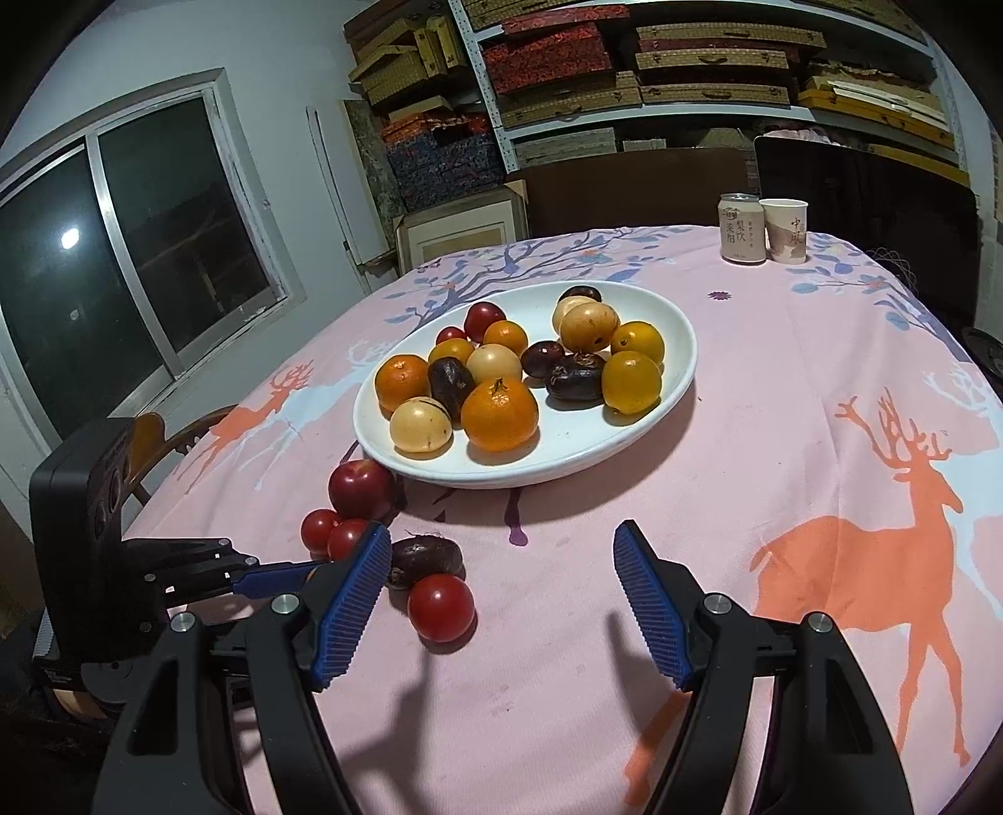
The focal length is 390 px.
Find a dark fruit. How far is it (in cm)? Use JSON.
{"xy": [541, 355], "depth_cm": 27.0}
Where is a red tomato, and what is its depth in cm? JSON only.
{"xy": [440, 601], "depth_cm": 14.5}
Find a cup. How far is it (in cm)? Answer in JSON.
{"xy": [785, 213], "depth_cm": 33.3}
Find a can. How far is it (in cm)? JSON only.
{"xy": [740, 213], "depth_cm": 36.1}
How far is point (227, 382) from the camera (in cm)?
110.0
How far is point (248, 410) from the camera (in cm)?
41.7
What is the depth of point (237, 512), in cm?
26.4
